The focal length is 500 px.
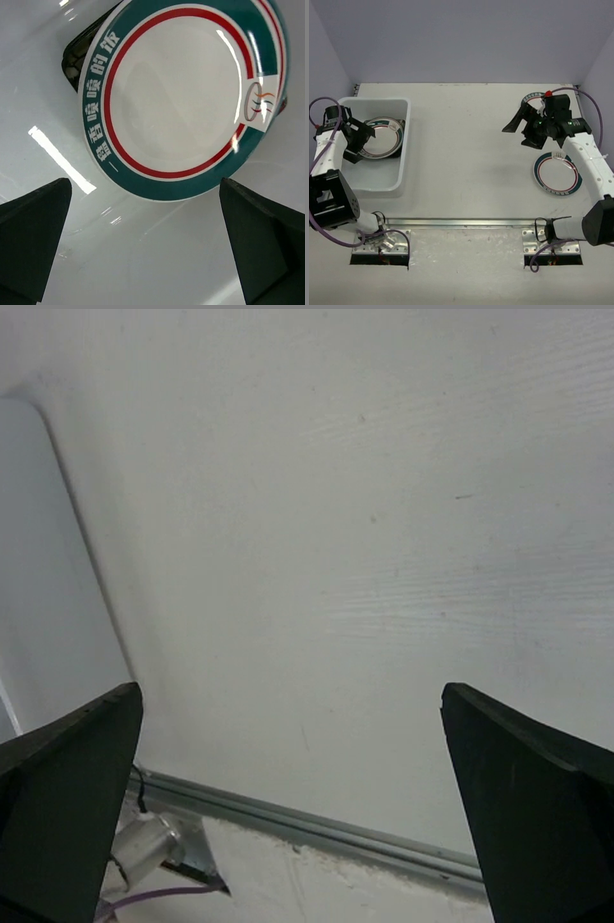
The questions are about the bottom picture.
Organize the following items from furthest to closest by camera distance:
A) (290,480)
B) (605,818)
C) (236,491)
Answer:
1. (236,491)
2. (290,480)
3. (605,818)

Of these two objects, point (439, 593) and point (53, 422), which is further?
point (53, 422)

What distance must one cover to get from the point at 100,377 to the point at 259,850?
49.2 cm

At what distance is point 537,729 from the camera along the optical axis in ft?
0.34

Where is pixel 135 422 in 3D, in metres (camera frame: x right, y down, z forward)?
(-0.147, -0.167, 0.429)

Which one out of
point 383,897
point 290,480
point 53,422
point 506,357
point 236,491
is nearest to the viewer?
point 506,357

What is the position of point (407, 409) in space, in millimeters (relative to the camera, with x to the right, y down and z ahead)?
(59, -122, 298)

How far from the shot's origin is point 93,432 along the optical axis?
46.6cm

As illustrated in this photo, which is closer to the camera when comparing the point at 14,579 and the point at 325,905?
the point at 14,579

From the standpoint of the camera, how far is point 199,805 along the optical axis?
0.58m

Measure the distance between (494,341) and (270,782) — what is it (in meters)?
0.41

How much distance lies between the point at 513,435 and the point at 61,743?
0.870 ft

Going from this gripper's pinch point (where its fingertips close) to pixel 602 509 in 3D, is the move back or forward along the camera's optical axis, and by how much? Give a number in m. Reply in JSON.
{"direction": "forward", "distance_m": 0.111}

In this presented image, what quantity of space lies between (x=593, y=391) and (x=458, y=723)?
0.662 ft

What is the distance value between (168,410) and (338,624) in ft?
0.73

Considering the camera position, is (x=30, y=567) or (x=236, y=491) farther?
(x=30, y=567)

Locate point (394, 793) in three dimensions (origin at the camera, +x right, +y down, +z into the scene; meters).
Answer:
(0.071, 0.143, 0.405)

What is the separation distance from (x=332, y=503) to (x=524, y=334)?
14.7cm

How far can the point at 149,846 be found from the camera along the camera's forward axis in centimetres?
60.2

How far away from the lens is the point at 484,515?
29.4 cm

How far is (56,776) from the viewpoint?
95mm

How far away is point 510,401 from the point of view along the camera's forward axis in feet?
0.87

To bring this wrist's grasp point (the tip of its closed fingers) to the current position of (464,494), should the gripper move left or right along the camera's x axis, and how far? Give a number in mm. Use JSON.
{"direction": "right", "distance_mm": 98}

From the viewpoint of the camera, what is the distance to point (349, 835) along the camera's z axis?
0.45m

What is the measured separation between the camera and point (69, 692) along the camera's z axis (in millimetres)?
493

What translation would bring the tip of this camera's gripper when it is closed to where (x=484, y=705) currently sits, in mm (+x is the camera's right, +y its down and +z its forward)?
(48, -3, -26)

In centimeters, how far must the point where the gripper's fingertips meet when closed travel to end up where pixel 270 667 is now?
29.2
